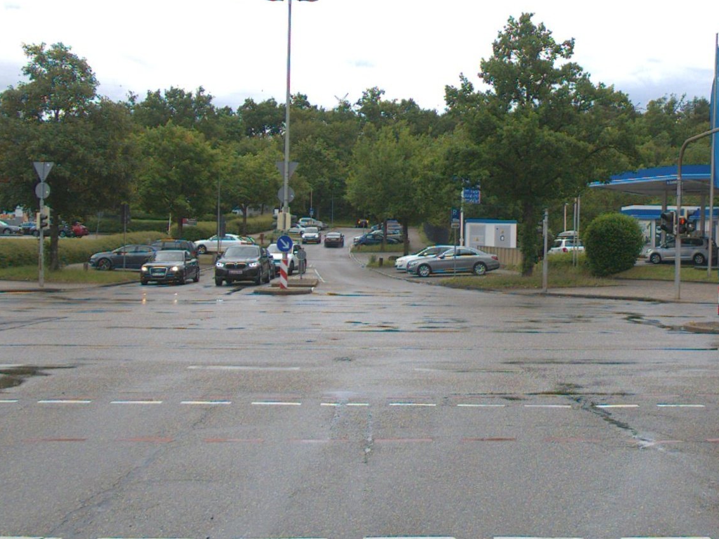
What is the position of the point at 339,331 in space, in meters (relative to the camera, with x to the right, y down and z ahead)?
(-0.37, 1.14, 19.91)

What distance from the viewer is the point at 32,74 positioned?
45.8m

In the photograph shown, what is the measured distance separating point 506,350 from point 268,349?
147 inches

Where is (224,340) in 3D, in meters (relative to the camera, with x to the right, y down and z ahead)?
(-2.29, 1.15, 17.88)

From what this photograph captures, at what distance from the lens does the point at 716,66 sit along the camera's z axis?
42831mm

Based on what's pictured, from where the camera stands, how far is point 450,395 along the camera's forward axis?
11.3m

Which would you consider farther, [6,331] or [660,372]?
[6,331]

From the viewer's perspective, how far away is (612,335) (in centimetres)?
1932

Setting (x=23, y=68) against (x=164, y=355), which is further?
(x=23, y=68)

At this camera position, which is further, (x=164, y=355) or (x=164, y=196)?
(x=164, y=196)

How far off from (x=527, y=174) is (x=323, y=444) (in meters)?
35.8

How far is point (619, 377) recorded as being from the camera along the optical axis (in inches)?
499

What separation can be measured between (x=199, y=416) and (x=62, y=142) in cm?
3582

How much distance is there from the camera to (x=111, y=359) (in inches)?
576

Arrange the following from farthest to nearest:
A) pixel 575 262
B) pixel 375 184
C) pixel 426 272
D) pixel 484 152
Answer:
pixel 375 184 → pixel 426 272 → pixel 575 262 → pixel 484 152

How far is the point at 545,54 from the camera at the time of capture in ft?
150

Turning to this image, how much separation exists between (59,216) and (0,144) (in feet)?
13.1

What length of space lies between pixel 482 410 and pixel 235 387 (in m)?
3.16

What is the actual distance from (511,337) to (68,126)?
1175 inches

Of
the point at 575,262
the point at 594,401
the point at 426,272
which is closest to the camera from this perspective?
the point at 594,401

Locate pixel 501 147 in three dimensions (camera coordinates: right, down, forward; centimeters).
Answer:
(589, -485, 4216)

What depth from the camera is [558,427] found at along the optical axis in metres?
9.01

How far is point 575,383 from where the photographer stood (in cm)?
1205
